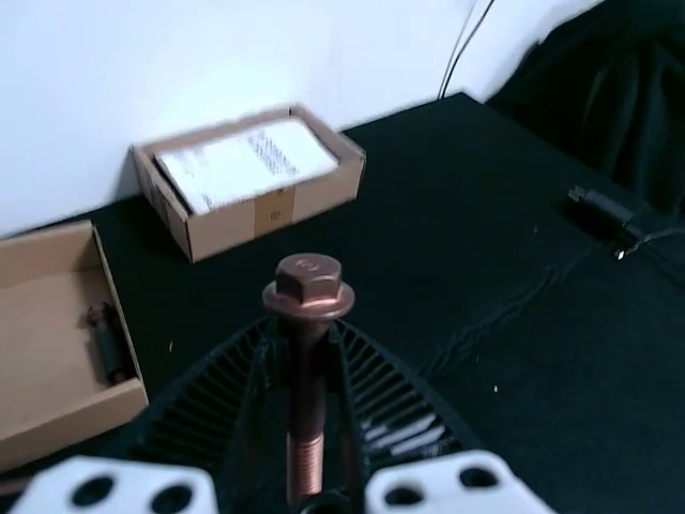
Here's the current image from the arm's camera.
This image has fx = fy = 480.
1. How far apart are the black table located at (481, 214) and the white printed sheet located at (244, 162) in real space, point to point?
24.2 cm
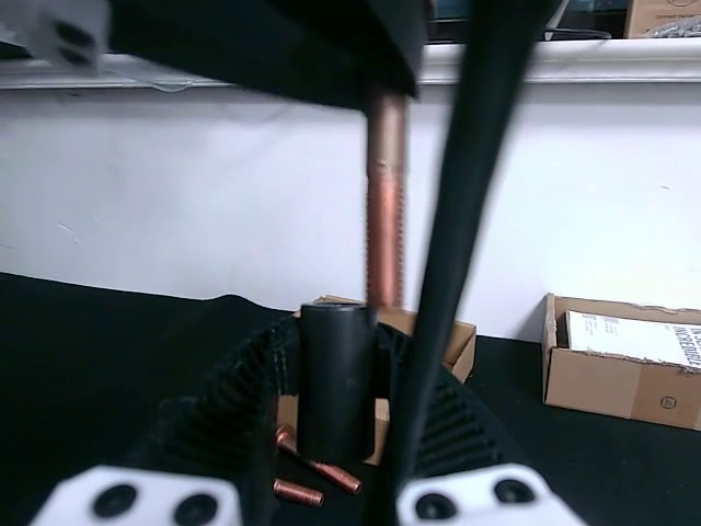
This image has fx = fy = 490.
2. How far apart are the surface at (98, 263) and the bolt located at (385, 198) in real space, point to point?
61.8 cm
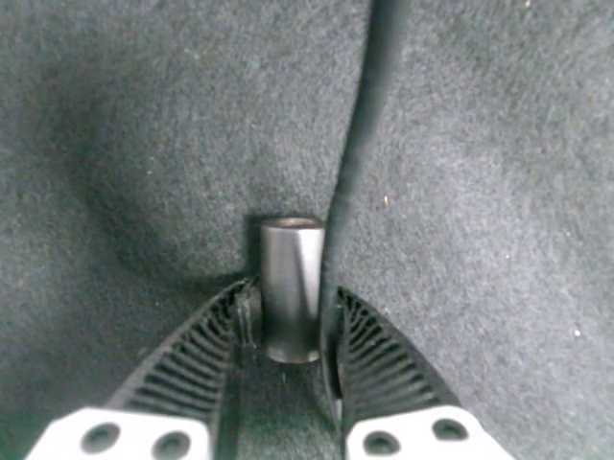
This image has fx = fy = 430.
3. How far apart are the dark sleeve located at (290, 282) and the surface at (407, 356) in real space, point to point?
3.7 cm
